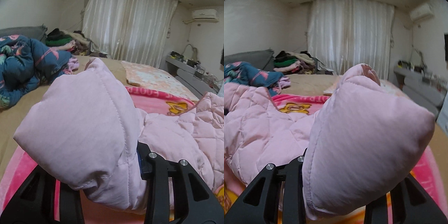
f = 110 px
Query: Depth check: which is nearer the camera, the pink cartoon-print blanket at <157, 103> or pixel <189, 45>?
Result: the pink cartoon-print blanket at <157, 103>
Query: What is the depth separation between pixel <164, 135> and pixel <45, 35>, the farther of the two? Roughly is fine.
Result: 112 cm
Query: Could you estimate how far pixel <143, 55> is from the camera? Roughly is fine.
Result: 237 cm
Query: What distance separates the pink cartoon-print blanket at <157, 103> from pixel <164, 135>? Roughly is fine.
Result: 49 cm
Query: What depth does the camera see pixel <95, 168> at? Roughly is fine.
Result: 5 cm
Query: Where along the depth axis is pixel <87, 87>, counting from the camera? Roughly is fine.
Result: 7 cm
